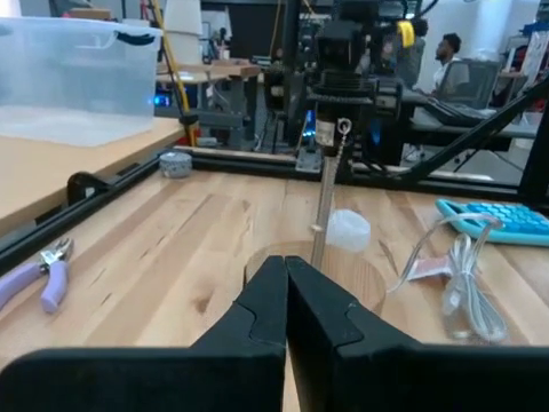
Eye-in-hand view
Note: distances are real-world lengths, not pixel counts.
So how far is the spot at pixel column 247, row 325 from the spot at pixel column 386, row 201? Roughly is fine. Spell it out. Fifty-three centimetres
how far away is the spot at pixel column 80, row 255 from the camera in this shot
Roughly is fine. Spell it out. Thirty-six centimetres
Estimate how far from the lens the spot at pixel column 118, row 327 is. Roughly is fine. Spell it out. Twenty-six centimetres
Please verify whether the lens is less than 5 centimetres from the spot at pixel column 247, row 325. No
